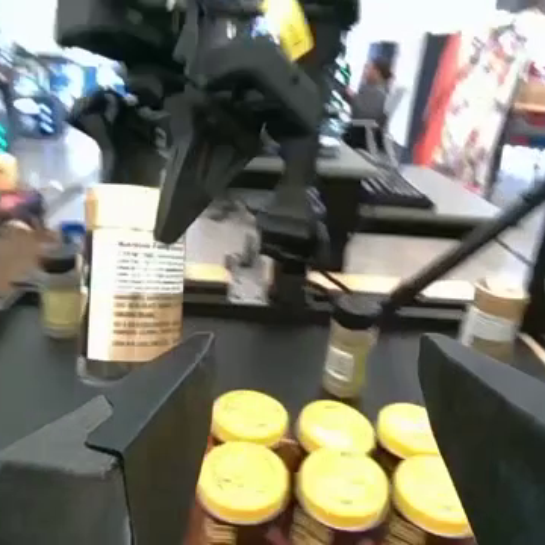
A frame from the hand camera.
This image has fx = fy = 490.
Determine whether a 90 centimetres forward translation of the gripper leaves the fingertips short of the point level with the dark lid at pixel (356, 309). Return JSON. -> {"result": false}
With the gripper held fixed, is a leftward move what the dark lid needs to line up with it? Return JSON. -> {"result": true}
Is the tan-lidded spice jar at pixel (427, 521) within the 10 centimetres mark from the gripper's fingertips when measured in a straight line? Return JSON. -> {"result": false}
